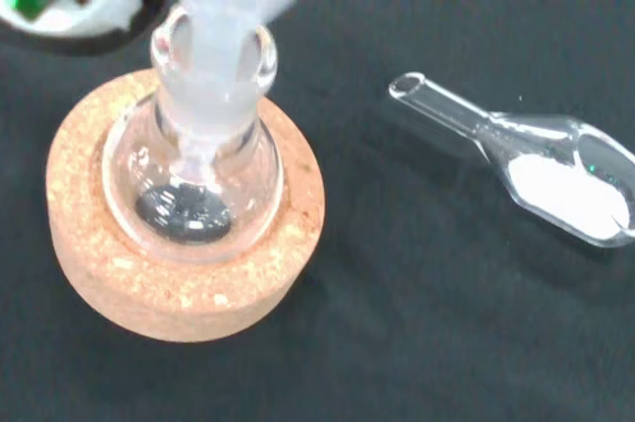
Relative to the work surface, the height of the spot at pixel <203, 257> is 30 mm.
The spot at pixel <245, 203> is 39 mm above the work surface.
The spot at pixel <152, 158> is 46 mm above the work surface.
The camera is 228 mm above the work surface.
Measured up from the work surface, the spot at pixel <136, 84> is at 31 mm.
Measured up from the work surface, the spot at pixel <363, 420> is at 0 mm.
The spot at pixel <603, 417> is 0 mm above the work surface.
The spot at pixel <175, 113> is 73 mm above the work surface.
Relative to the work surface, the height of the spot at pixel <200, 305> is 29 mm.
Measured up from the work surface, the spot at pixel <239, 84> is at 85 mm.
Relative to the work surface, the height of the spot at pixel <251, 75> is 86 mm.
